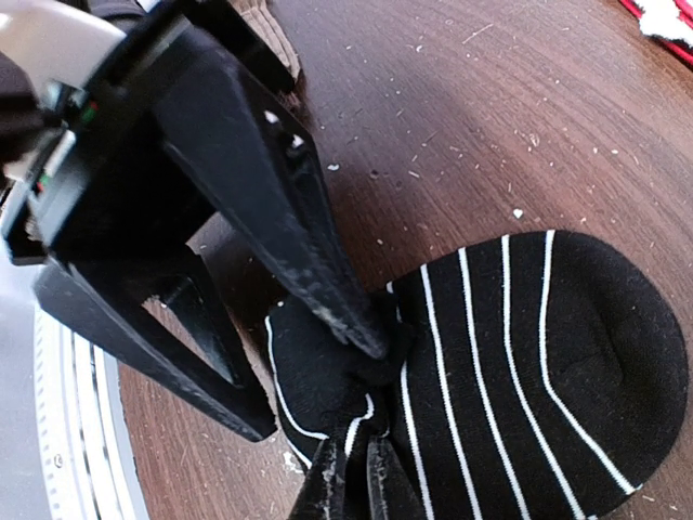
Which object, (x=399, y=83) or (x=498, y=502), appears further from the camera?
(x=399, y=83)

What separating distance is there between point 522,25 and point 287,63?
11.8cm

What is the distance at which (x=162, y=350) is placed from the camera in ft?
0.280

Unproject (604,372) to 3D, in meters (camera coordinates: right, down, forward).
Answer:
(0.063, 0.029, 0.073)

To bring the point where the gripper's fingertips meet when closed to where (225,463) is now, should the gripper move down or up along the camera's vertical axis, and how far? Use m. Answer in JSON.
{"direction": "down", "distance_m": 0.024}

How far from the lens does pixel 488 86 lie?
0.404 ft

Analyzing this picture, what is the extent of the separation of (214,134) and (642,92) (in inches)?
5.50

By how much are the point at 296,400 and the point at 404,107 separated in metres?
0.113

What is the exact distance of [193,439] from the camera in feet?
0.423

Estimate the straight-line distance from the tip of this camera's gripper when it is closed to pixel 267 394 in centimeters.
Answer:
4.3

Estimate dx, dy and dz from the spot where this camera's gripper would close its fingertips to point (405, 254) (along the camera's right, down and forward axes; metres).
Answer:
(0.016, -0.056, 0.024)

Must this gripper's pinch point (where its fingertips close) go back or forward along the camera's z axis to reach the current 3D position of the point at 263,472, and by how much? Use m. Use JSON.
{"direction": "forward", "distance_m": 0.020}

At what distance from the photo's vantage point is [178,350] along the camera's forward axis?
91mm

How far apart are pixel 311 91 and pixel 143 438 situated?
0.187 m

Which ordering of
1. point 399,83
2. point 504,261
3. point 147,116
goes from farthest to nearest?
point 399,83 > point 504,261 > point 147,116

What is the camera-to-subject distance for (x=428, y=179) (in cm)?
12.2

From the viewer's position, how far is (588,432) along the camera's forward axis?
70mm

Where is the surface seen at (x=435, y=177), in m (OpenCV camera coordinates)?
(0.029, -0.027, 0.121)

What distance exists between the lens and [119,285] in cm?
8.7

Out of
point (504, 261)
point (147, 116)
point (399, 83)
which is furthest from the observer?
point (399, 83)

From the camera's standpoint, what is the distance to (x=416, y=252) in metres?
0.115

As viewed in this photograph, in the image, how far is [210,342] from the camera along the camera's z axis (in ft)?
0.374

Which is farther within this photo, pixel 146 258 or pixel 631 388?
pixel 146 258

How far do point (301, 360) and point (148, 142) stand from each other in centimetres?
6.6

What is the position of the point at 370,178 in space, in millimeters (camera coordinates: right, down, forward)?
(7, -29, 132)

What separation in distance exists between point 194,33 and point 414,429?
0.369 feet
